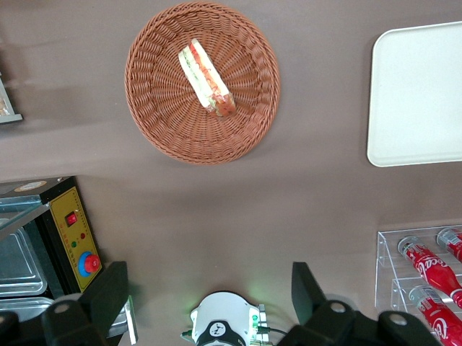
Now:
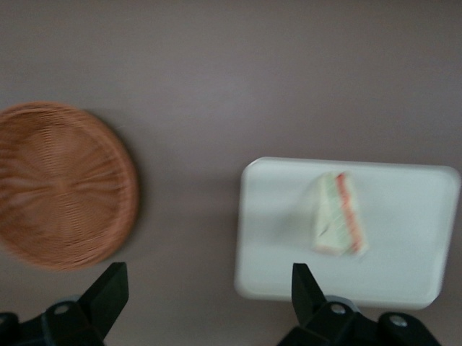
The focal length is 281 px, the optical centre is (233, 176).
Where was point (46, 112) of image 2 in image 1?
[193, 11]
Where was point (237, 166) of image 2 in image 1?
[366, 42]
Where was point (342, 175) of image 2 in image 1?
out of view
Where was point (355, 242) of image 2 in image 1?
out of view
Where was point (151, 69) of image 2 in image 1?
out of view
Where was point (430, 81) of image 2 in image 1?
out of view
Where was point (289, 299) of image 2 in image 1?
[416, 165]
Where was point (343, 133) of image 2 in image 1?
out of view
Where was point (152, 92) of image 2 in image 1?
out of view
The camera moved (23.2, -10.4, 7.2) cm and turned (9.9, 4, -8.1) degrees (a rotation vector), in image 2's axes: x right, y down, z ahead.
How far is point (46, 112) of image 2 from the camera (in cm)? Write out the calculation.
Same point in image 1: (193, 11)
Lens distortion: small
With the camera's turn undone = (193, 11) rotated by (-9.9, -4, 8.1) degrees = (196, 65)
Parallax in x = 196 - 46 = 150 px
Pixels from centre = 196 - 233 = -37 px
Depth = (focal length × move right - pixels from centre × move ahead) / parallax = (281 × 23.2 - (-37) × 7.2) / 150 = (6519.2 - (-266.4)) / 150 = 6785.6 / 150 = 45.2 cm
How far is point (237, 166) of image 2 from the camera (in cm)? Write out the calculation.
Same point in image 1: (366, 42)
Lens distortion: small
With the camera's turn undone = (366, 42) rotated by (-9.9, -4, 8.1) degrees = (349, 117)
Parallax in x = 349 - 237 = 112 px
Pixels from centre = 349 - 233 = 116 px
Depth = (focal length × move right - pixels from centre × move ahead) / parallax = (281 × 23.2 - 116 × 7.2) / 112 = (6519.2 - 835.2) / 112 = 5684 / 112 = 50.8 cm
